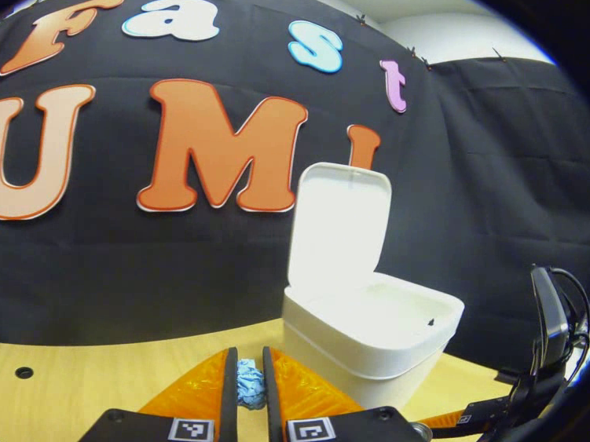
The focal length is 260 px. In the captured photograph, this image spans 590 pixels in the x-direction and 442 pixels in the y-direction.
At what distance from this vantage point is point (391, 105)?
0.775 m

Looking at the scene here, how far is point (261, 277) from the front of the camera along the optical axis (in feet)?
2.067

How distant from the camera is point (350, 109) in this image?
66.8 centimetres

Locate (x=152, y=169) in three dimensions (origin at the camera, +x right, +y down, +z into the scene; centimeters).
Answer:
(-26.0, -11.7, 40.6)

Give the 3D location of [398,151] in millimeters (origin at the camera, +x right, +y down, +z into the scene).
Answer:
(391, -294, 849)

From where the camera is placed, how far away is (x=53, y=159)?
27.7 cm

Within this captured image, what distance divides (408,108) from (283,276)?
82.0 cm

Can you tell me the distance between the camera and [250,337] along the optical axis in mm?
597

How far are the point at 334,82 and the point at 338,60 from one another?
0.095 meters

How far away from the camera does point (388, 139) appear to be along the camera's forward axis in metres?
0.800

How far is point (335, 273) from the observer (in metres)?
0.384

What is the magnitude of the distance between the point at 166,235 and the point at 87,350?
0.401 meters

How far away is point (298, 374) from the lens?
104mm

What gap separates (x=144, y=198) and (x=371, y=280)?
44.7 cm

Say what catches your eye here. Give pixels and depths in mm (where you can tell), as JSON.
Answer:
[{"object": "white bin", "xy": [373, 338]}, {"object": "blue crumpled paper", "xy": [251, 382], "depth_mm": 106}]

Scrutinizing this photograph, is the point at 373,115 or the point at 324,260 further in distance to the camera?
the point at 373,115

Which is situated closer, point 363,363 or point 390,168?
point 363,363

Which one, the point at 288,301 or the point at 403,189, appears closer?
the point at 288,301
